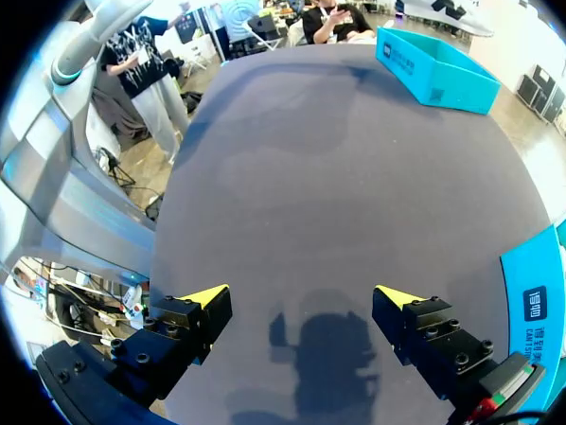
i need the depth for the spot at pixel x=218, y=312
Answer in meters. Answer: 0.094 m
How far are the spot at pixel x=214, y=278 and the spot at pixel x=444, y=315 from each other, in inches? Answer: 11.5 in
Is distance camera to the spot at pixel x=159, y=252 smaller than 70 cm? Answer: Yes
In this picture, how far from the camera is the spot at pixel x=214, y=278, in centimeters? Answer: 28.3 cm
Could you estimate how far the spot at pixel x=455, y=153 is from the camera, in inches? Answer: 11.4 in
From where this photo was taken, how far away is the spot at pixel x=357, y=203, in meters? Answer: 0.289 m
